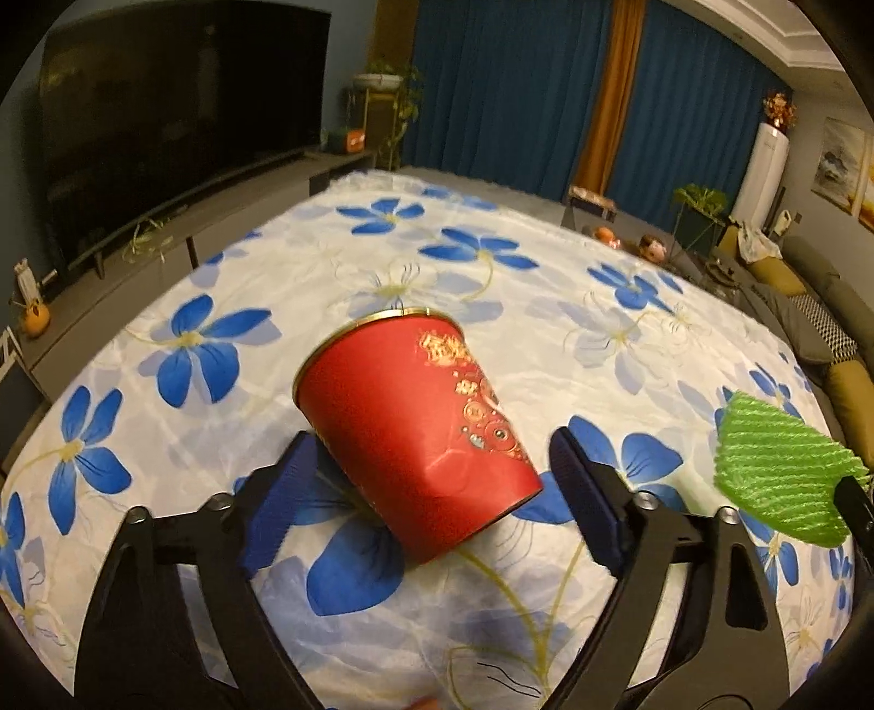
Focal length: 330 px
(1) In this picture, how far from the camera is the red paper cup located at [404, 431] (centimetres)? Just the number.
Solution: 10.2
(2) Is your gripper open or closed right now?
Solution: Open
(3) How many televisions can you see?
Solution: There is one television in view.
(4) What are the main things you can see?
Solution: Red container, flowered tablecloth, green foam netting, television, curtains, sofa, plants
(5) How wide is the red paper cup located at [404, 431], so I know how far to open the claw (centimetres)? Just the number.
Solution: 6.3
